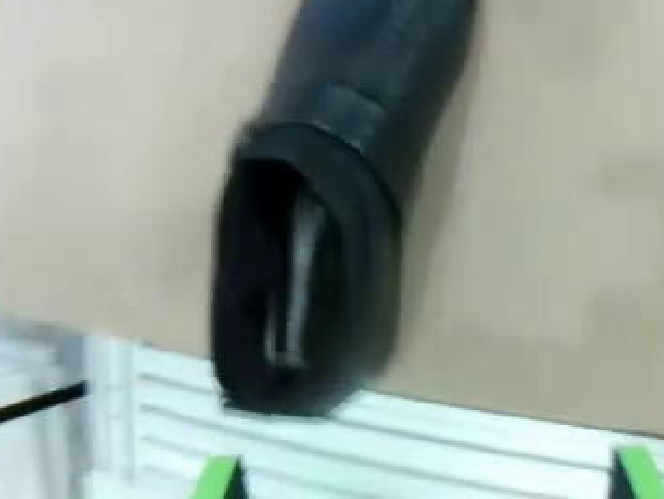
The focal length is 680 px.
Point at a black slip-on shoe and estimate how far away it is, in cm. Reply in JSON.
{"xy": [327, 164], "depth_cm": 23.8}
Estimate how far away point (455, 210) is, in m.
0.324
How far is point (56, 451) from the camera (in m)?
1.638
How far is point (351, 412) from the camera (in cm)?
51.2
